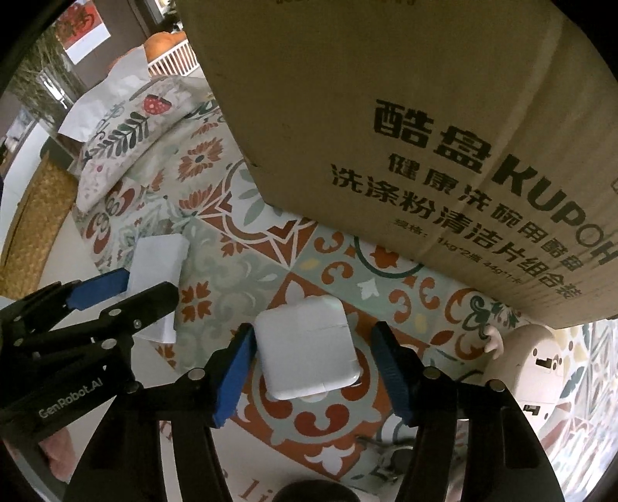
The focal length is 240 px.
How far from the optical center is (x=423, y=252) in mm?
114

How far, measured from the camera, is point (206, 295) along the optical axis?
0.145m

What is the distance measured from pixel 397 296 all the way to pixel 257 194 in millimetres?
118

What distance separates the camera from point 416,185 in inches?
2.90

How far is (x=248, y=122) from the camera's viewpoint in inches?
3.17

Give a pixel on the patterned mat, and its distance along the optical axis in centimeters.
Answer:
(231, 278), 14.7 centimeters

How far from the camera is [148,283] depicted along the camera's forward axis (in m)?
0.134

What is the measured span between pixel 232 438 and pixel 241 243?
12.9 cm

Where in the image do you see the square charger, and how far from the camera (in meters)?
[309, 347], 0.100 meters

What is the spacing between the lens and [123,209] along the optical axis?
190 millimetres

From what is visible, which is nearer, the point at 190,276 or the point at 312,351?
the point at 312,351

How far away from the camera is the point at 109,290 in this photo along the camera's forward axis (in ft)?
0.412

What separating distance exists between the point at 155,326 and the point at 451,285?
186mm

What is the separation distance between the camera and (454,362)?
11.3 centimetres

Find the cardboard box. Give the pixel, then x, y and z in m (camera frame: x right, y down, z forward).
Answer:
(386, 135), at (0.022, -0.038, 0.060)

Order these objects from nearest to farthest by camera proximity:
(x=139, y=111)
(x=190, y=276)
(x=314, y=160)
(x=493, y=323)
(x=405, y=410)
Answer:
(x=405, y=410)
(x=314, y=160)
(x=493, y=323)
(x=190, y=276)
(x=139, y=111)

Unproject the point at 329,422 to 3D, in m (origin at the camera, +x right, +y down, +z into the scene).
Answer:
(0.009, 0.088, 0.112)

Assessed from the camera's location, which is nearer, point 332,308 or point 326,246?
point 332,308

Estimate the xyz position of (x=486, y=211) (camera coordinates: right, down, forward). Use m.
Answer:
(0.059, -0.019, 0.064)

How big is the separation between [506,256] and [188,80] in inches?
13.28
